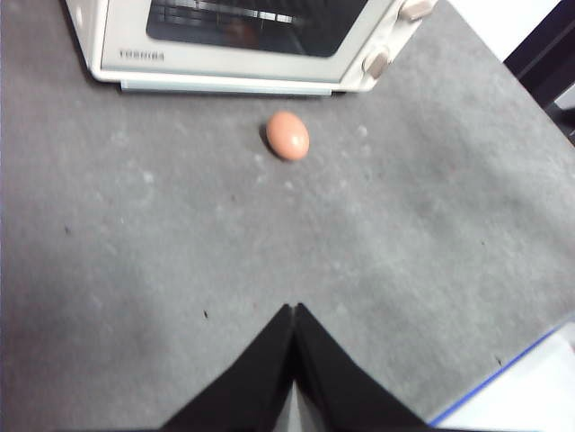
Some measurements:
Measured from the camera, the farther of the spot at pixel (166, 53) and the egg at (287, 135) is the egg at (287, 135).
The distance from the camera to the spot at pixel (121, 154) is 14.8 in.
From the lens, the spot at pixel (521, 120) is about 33.8 in away.
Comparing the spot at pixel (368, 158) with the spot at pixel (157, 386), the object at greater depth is the spot at pixel (368, 158).
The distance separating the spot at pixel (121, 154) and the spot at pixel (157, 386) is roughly 8.2 in.
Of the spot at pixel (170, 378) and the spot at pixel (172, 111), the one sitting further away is the spot at pixel (172, 111).
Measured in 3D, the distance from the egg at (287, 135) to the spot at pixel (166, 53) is 5.7 in.
